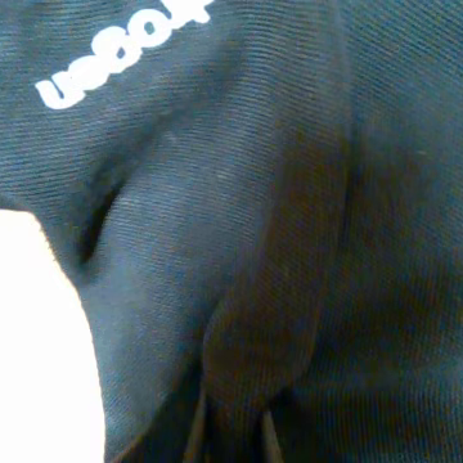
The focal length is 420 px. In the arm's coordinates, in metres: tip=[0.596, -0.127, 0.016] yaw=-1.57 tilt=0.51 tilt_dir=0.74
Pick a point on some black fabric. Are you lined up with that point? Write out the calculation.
Black fabric: at (335, 197)
Where the gripper would land: (231, 380)
Offset right in the image ≈ 0.021 m
Offset up in the image ≈ 0.042 m
Image right, in the arm's axes = (cos(yaw), sin(yaw)) = (cos(-1.57), sin(-1.57)) = (0.001, -1.000)
Image up, in the arm's axes = (-sin(yaw), cos(yaw)) = (1.000, 0.001)
Move = offset right · image right + offset up · image up = 0.021 · (0.001, -1.000) + 0.042 · (1.000, 0.001) = (0.042, -0.021) m
New position = tip + move = (0.596, -0.127) + (0.042, -0.021) = (0.638, -0.148) m
Length of the move = √(0.042² + (-0.021)²) = 0.047 m
Lined up (within 0.02 m)? 0.047 ≥ 0.02, so no
